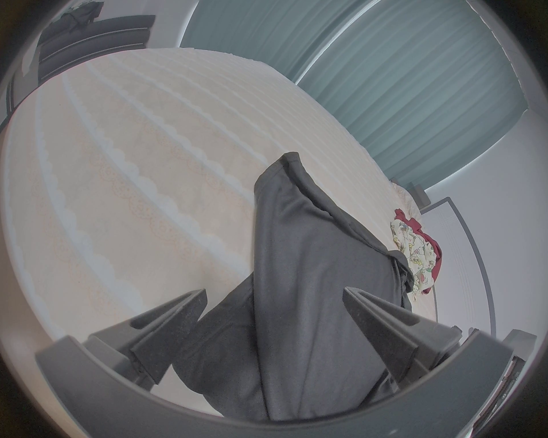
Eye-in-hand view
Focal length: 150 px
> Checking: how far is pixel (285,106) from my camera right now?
42.4 cm
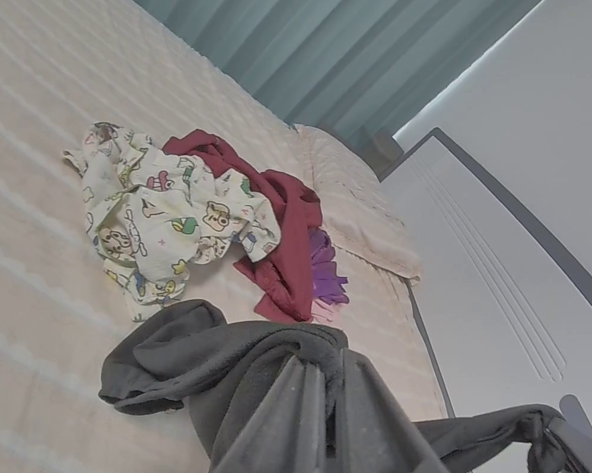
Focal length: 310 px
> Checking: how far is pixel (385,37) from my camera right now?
129.1 cm
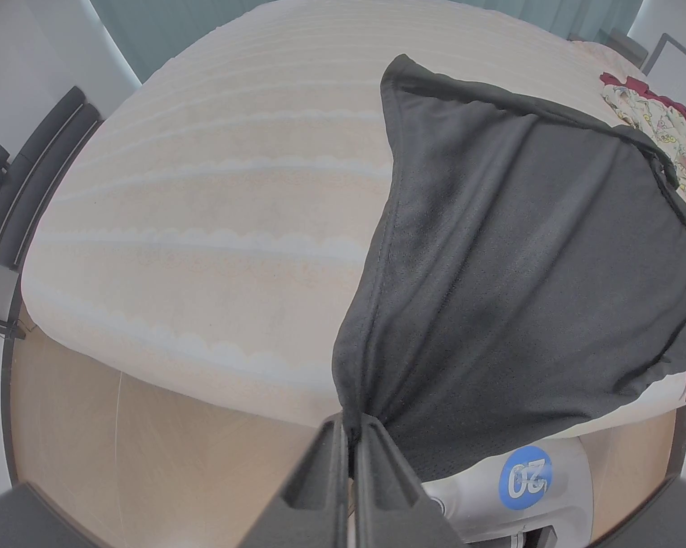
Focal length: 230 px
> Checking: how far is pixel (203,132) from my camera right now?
22.5 cm
